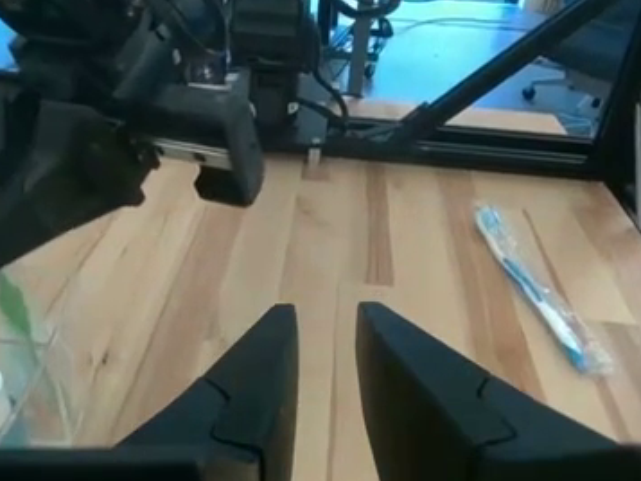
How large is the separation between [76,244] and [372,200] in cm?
27.2

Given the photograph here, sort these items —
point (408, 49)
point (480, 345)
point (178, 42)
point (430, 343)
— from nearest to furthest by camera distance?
1. point (430, 343)
2. point (178, 42)
3. point (480, 345)
4. point (408, 49)

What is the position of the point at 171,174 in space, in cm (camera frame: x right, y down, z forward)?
(-15.0, -6.6, 57.4)

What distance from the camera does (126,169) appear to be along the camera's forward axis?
0.812 ft

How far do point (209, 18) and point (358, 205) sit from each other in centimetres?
28.3

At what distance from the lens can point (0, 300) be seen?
0.26 m

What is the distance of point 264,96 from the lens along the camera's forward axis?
601 mm

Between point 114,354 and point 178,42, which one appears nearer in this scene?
point 178,42

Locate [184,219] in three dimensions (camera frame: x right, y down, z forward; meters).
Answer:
(-0.121, -0.018, 0.508)

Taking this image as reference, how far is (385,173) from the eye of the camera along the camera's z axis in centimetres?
61.2

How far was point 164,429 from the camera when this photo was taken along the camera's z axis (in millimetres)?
61

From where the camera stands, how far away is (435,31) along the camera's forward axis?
3.79 meters

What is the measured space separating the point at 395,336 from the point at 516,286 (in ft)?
1.33

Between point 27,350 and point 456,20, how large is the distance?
415.1 cm

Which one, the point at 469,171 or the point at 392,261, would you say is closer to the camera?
the point at 392,261

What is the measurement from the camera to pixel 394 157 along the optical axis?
0.63 meters

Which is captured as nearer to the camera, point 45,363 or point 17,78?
point 17,78

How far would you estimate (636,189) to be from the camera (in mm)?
595

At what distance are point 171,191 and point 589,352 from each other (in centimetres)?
37.4

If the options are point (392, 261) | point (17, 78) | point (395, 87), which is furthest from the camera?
point (395, 87)

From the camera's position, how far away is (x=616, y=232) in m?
0.55

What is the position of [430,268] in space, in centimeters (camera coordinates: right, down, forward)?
(8.8, 2.2, 47.9)

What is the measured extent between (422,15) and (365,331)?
13.256 ft
